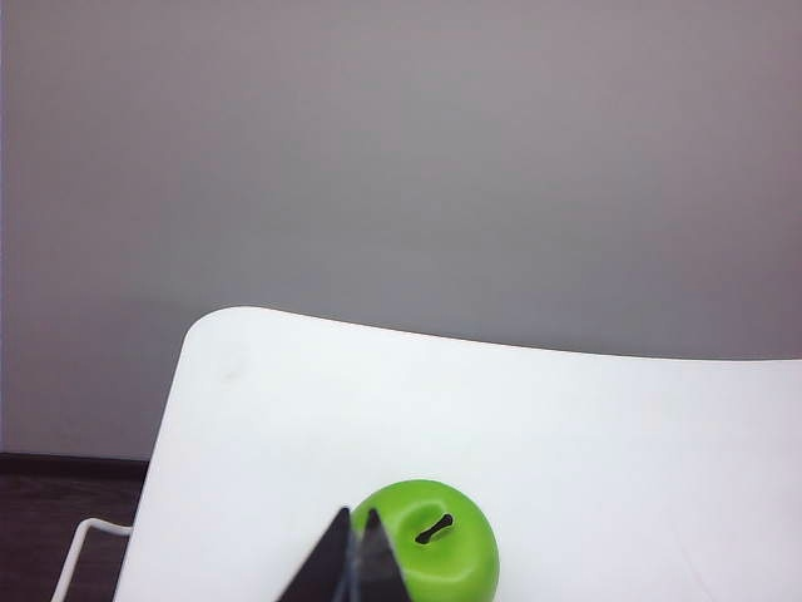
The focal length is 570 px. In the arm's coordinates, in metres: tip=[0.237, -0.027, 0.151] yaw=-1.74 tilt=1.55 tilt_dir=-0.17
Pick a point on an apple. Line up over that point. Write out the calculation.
Apple: at (439, 552)
Where the gripper would land: below the picture
Offset right in the picture ≈ 0.045 m
Offset up in the picture ≈ 0.103 m
Picture right, in the arm's axes = (cos(yaw), sin(yaw)) = (cos(-1.74), sin(-1.74)) = (-0.168, -0.986)
Picture up, in the arm's axes = (-sin(yaw), cos(yaw)) = (0.986, -0.168)
Move = offset right · picture right + offset up · picture up = 0.045 · (-0.168, -0.986) + 0.103 · (0.986, -0.168) = (0.094, -0.062) m
Target = tip + move = (0.237, -0.027) + (0.094, -0.062) = (0.331, -0.089) m
Length of the move = √(0.094² + (-0.062)²) = 0.113 m
Lined up to begin with (within 0.02 m)? 0.113 ≥ 0.02, so no
